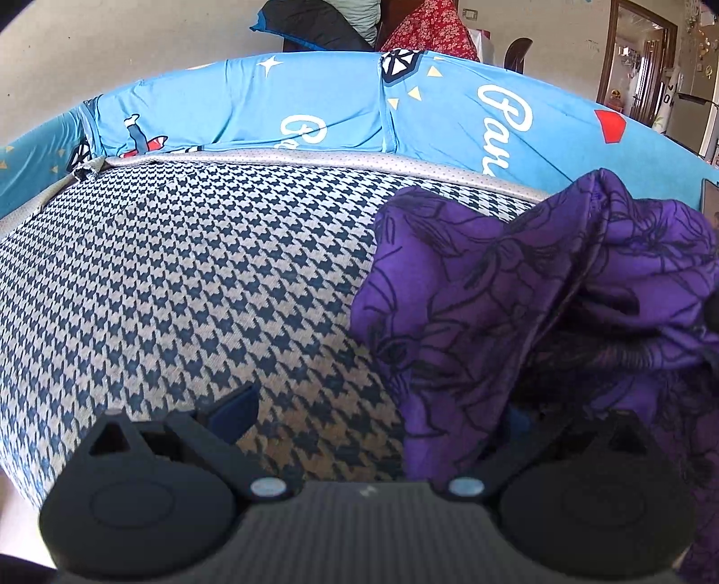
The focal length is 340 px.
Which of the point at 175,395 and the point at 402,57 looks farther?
the point at 402,57

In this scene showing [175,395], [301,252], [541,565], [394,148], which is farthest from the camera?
[394,148]

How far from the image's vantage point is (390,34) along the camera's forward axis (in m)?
1.044

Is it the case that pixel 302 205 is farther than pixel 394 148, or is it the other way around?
pixel 394 148

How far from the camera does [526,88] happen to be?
355 mm

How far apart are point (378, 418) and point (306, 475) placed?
0.054 meters

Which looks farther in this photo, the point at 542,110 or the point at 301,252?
the point at 542,110

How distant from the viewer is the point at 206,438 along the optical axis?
7.2 cm

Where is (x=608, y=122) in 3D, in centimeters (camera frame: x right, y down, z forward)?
(35.4, -27.6, 33.7)

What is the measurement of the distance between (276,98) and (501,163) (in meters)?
0.349

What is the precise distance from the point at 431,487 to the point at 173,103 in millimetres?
680

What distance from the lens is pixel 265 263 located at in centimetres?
28.7

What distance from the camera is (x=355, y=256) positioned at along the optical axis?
29.6 centimetres

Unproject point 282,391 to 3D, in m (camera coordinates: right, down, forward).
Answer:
(-0.052, 0.050, 0.199)

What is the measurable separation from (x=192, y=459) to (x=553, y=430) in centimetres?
9.2

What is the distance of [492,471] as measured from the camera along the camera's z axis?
2.51 inches

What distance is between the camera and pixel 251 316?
244 mm

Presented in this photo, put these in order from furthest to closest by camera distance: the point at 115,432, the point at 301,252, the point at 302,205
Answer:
1. the point at 302,205
2. the point at 301,252
3. the point at 115,432

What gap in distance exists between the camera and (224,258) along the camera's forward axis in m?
0.293

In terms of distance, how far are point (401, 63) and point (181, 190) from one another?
1.163 feet

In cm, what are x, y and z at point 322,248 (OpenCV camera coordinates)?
(-4.1, -5.7, 30.3)

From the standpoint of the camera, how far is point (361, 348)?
227 mm

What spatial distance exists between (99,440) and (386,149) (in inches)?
18.12
